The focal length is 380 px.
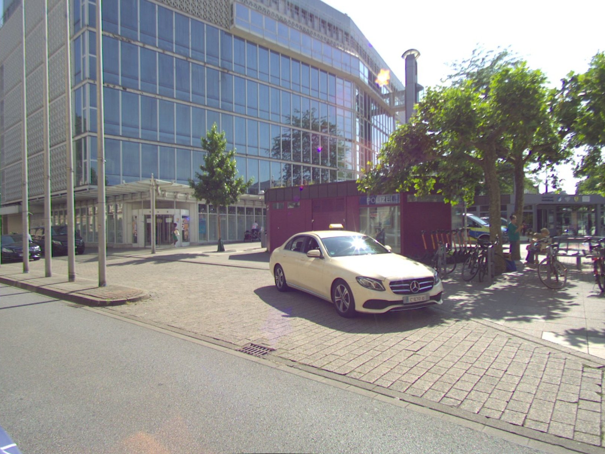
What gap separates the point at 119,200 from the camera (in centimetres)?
2768

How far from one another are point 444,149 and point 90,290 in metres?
11.2

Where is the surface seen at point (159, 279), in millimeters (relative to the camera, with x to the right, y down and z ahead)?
(-4584, 1617, 11780)

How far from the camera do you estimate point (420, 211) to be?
15591 millimetres

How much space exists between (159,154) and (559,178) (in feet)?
97.5

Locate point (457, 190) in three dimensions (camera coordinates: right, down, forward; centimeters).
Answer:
(548, -126, 1378)

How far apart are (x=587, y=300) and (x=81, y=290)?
10.8 metres

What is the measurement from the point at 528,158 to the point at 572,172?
251 cm

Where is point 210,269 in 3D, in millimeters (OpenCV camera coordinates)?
(-3538, 1581, 14212)

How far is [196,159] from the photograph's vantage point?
36.7 metres

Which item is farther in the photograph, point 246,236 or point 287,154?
point 287,154

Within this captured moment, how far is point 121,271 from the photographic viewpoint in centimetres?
1414

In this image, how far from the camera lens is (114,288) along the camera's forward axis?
9187mm

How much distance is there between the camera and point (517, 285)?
920 cm

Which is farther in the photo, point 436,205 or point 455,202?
point 436,205

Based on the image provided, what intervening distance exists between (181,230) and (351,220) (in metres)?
15.6

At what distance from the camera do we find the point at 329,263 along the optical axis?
710 cm

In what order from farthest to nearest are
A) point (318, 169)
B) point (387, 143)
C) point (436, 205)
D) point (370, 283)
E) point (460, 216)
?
point (318, 169)
point (460, 216)
point (436, 205)
point (387, 143)
point (370, 283)

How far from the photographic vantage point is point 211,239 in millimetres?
33193

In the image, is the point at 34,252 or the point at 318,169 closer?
the point at 34,252

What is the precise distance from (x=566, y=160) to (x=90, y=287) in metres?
17.2

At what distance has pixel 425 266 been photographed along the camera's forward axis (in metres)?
6.69

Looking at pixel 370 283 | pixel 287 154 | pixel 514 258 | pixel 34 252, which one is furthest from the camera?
pixel 287 154
